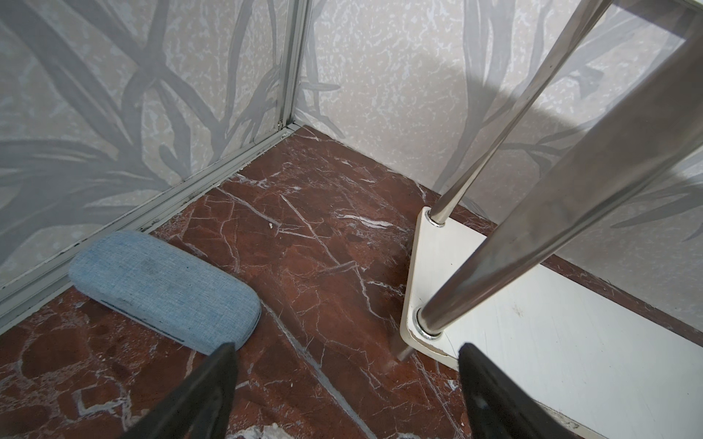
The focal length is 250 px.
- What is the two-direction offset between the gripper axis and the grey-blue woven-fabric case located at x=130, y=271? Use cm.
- 18.4 cm to the left / 4.4 cm down
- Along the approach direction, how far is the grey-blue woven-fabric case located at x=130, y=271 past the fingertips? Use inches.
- Approximately 4.3 in
